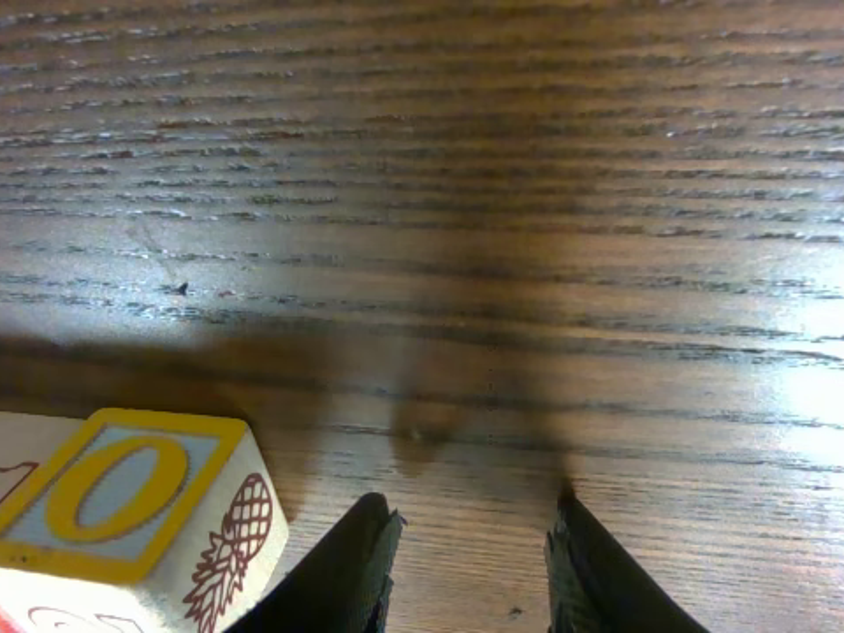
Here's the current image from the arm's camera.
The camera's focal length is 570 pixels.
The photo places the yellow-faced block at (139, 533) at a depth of 3 inches.
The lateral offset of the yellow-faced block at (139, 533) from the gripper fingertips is 2 inches to the left.
